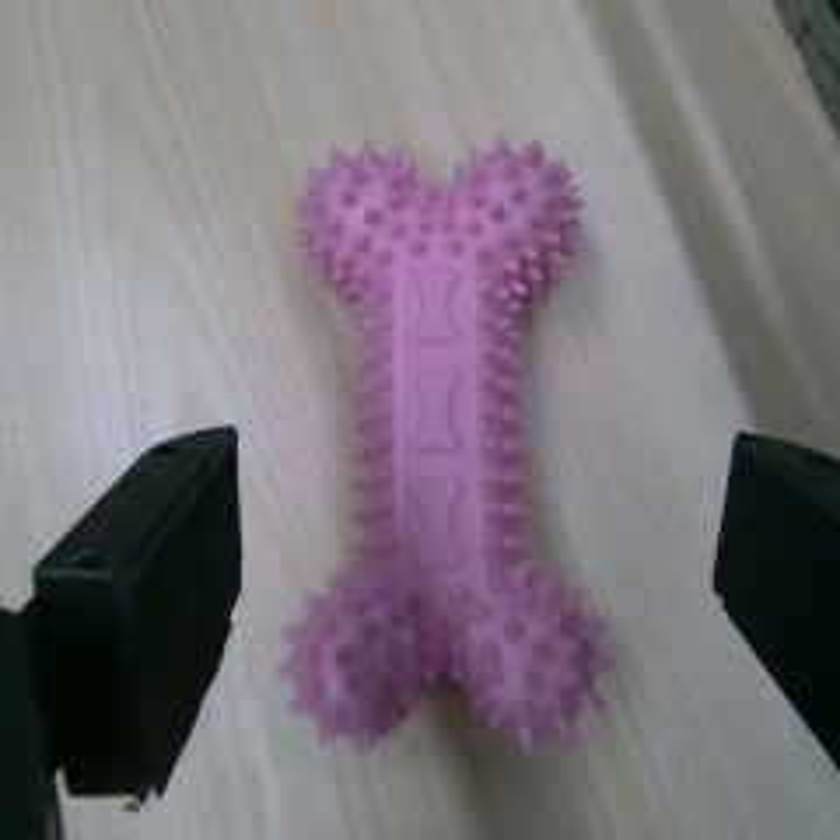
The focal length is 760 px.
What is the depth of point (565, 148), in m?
0.181
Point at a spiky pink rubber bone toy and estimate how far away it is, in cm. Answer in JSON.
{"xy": [446, 607], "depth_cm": 13.1}
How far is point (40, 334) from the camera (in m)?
0.176
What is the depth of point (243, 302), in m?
0.176
